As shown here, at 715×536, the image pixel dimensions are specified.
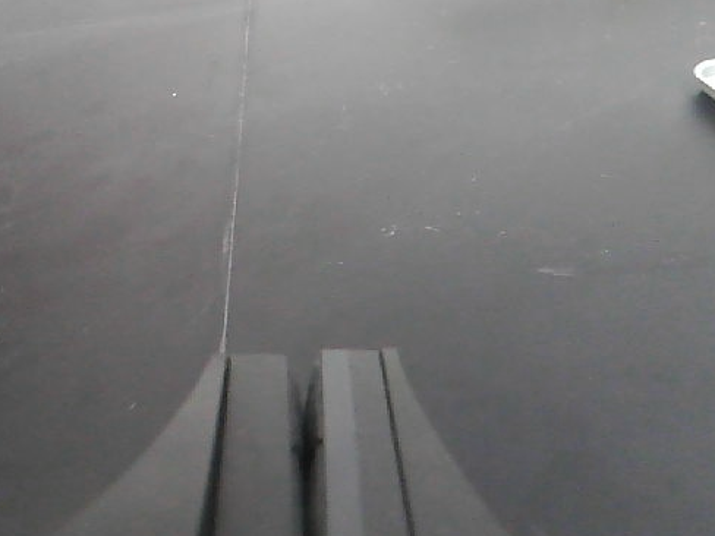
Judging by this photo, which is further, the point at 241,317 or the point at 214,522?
the point at 241,317

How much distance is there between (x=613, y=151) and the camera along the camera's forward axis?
39.2 cm

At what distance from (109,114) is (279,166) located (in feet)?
0.494

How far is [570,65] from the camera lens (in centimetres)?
47.3

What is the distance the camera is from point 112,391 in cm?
29.1

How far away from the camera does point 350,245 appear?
351mm

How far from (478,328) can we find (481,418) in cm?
4.4

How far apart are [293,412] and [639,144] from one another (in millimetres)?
347

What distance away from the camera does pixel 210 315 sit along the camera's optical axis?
0.320 meters

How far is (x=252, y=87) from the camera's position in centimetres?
49.2

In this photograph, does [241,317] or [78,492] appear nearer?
[78,492]

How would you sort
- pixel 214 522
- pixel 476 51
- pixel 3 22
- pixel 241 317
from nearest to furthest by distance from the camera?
1. pixel 214 522
2. pixel 241 317
3. pixel 476 51
4. pixel 3 22

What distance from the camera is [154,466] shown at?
0.277 feet

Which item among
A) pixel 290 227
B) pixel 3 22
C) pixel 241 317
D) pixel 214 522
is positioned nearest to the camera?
pixel 214 522

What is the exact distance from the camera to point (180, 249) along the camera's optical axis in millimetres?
358

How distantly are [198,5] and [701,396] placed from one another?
0.529 metres

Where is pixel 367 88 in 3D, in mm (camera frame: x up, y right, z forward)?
(119, 7, 474)

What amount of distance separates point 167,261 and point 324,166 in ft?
0.355

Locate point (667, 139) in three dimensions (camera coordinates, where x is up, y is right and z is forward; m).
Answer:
(0.069, 0.164, 0.395)

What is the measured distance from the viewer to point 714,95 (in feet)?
1.363

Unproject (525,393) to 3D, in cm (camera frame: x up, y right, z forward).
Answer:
(-4.6, 6.2, 27.7)

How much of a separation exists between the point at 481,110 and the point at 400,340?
0.195 meters

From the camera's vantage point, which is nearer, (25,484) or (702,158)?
(25,484)
